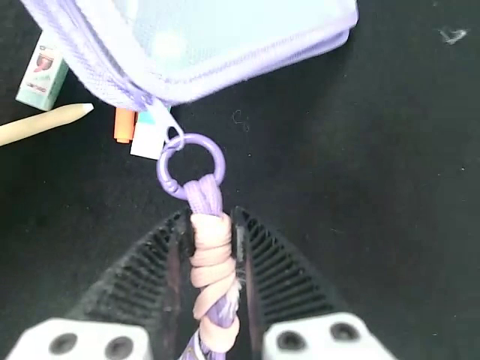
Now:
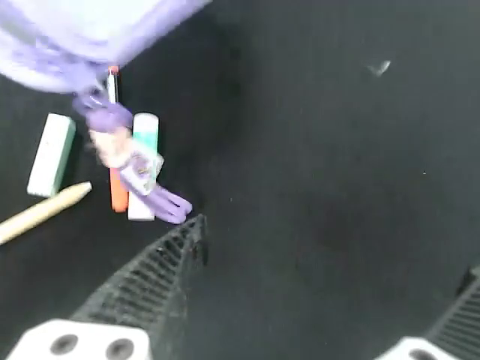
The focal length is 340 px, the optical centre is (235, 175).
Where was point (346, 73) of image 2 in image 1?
[415, 34]
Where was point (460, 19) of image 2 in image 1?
out of view
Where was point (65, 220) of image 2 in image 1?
[58, 141]
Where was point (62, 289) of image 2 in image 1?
[45, 217]
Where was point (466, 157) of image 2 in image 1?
out of view
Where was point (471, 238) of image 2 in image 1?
out of view
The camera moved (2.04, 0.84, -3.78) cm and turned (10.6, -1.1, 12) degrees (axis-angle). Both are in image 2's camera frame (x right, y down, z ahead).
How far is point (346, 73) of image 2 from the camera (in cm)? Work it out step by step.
Match in image 1: (415, 34)
Lens distortion: small
With the camera's turn undone = (415, 34) rotated by (-10.6, 1.1, -12) degrees = (386, 70)
Shift in x = 386 - 346 = 40 px
Pixels from centre = 386 - 235 = 151 px
Depth = (focal length * move right - pixels from centre * move ahead) / shift = (340 * 2.04 - 151 * (-3.78)) / 40 = (693.6 - (-570.78)) / 40 = 1264.38 / 40 = 31.6 cm
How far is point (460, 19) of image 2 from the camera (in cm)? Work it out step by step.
Match in image 1: out of view, so can't triangulate
Depth ~ 34.5 cm
